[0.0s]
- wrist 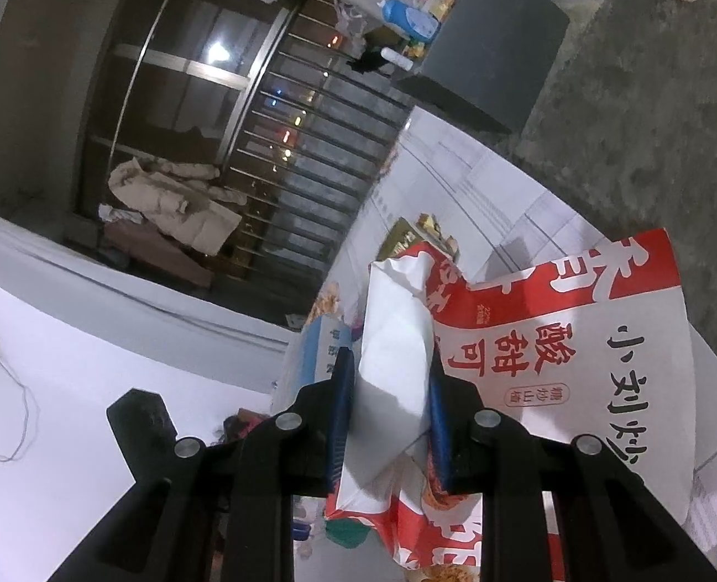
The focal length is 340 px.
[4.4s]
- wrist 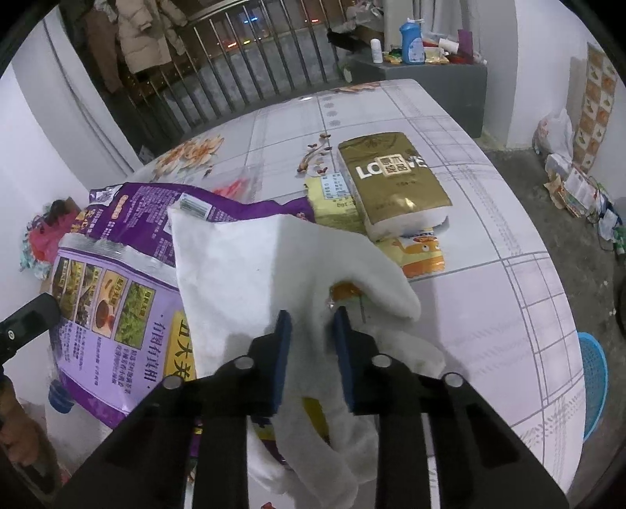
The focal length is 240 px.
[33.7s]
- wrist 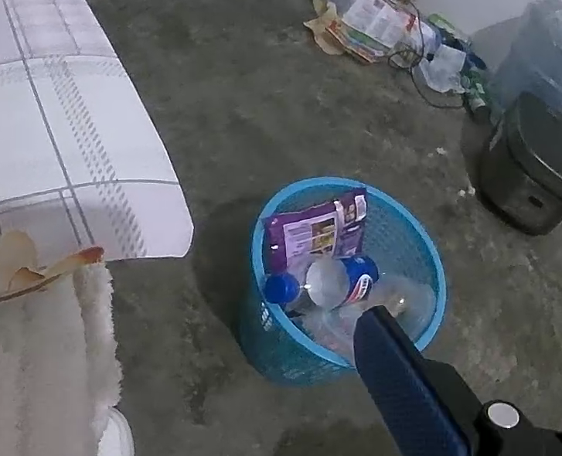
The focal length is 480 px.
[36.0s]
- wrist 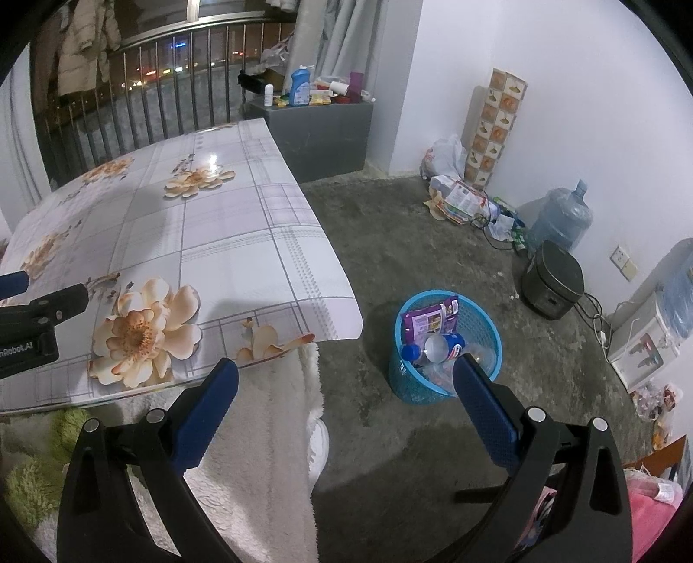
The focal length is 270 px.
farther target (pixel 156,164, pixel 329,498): pixel 329,498
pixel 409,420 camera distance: 59.9 cm
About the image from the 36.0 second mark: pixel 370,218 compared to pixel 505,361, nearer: pixel 505,361
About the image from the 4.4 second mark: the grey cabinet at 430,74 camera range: 61.4 cm
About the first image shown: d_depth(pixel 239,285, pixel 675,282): 248.5 cm
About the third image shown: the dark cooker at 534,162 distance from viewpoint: 87.6 cm
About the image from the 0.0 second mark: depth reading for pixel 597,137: 63.9 cm
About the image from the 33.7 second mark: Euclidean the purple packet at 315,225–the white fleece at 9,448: 43.4 cm
